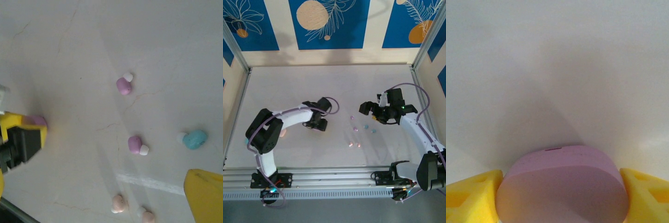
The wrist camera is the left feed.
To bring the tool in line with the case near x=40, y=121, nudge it left.
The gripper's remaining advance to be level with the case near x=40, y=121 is 0.224 metres.
